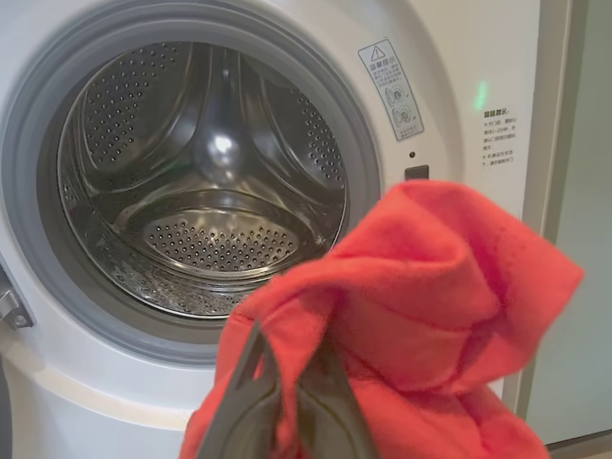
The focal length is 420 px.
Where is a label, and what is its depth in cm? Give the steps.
Pixel: (376, 54)
Edge pixels: (372, 44), (413, 134)
Size in pixels = √((413 - 372)² + (134 - 44)²) = 99 px
Physical size ≈ 7.9 cm
Depth = focal length · physical size / size in pixels = 420 · 7.9 / 99 = 33.5 cm
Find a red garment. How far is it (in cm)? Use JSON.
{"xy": [436, 293], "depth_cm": 8.5}
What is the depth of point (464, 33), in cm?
31.0
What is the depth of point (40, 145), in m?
0.335
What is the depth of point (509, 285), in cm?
8.9
